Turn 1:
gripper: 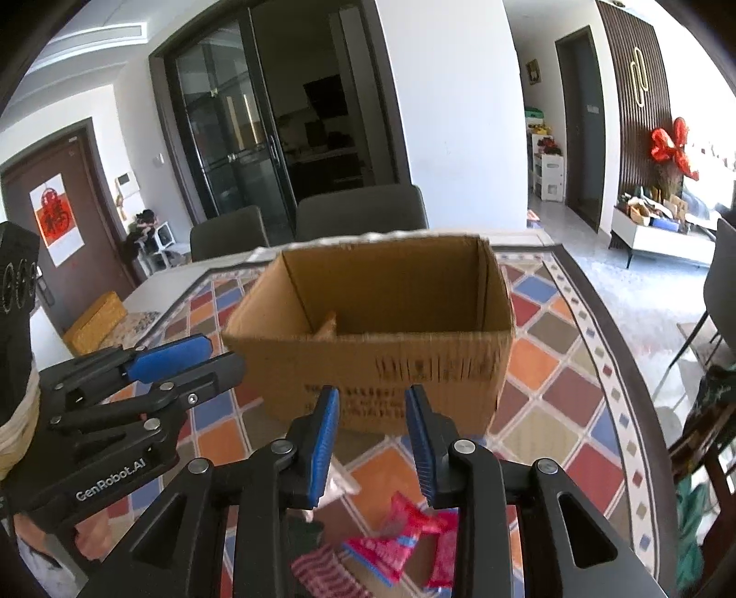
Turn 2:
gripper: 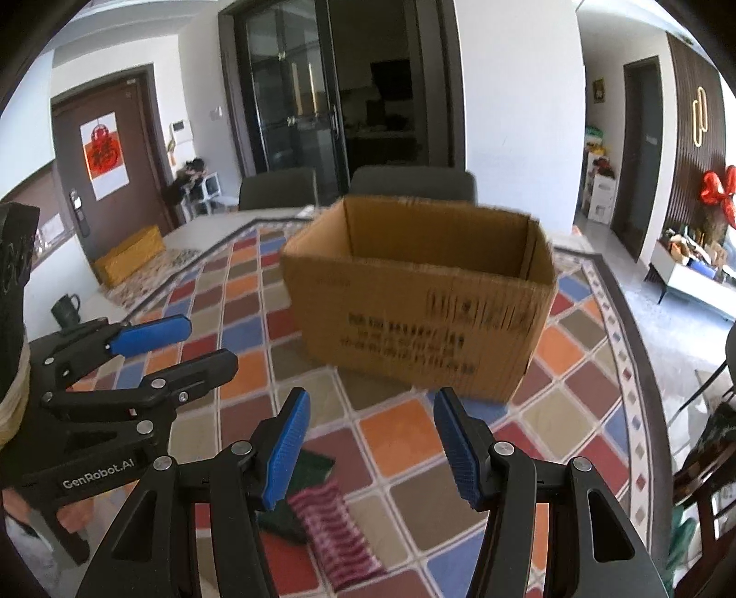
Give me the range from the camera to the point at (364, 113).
2927mm.
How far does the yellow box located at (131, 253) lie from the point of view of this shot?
661mm.
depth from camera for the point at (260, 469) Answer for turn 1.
62mm.
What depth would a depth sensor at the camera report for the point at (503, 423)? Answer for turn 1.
261mm.
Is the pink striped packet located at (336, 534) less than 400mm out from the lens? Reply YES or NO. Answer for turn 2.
YES.
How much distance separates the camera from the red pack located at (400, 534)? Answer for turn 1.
174mm.
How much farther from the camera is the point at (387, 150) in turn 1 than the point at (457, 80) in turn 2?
404mm.
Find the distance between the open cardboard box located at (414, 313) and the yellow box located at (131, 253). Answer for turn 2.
950mm.
